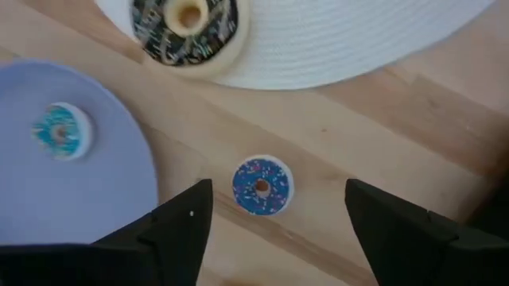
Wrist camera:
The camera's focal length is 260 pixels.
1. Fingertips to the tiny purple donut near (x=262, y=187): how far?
The Euclidean distance from the gripper fingertips to the tiny purple donut near (x=262, y=187) is 0.092 meters.
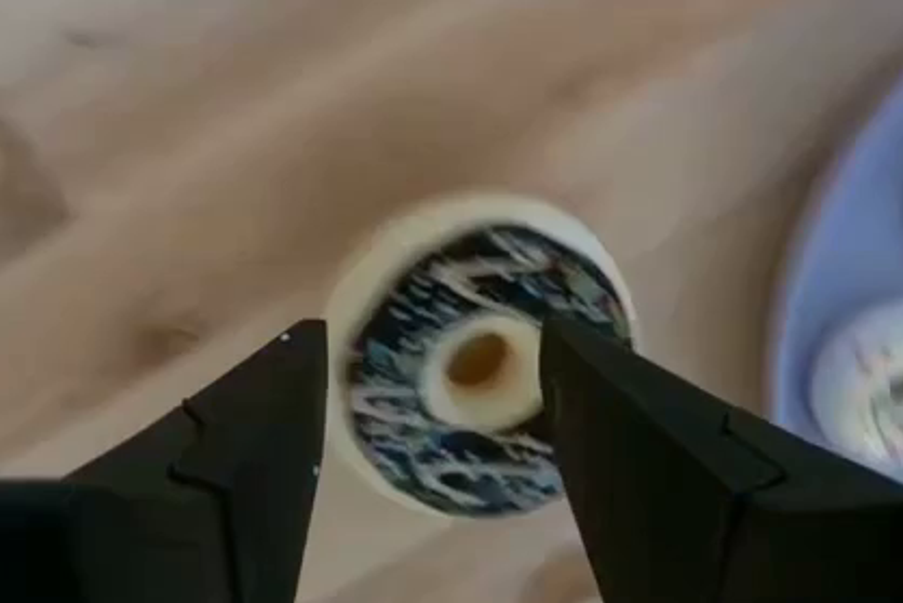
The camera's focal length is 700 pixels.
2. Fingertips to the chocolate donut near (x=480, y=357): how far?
The Euclidean distance from the gripper fingertips to the chocolate donut near (x=480, y=357) is 0.059 meters.
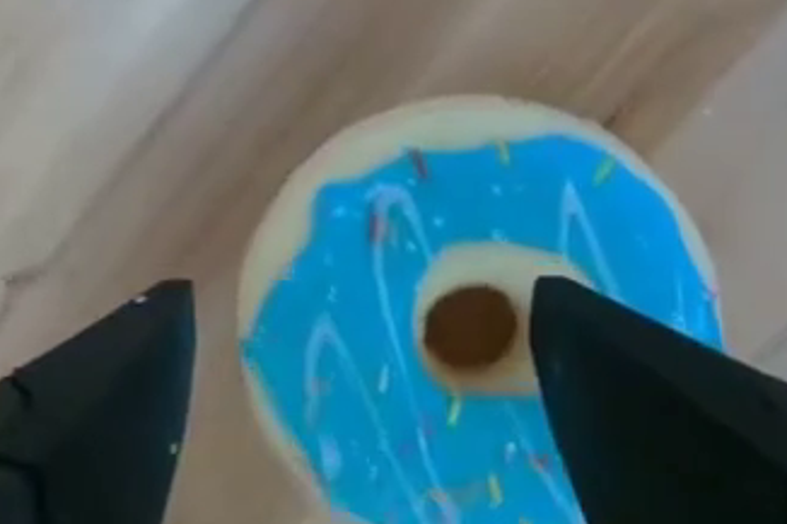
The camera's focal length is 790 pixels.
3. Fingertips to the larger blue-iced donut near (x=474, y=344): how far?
The Euclidean distance from the gripper fingertips to the larger blue-iced donut near (x=474, y=344) is 0.028 meters.
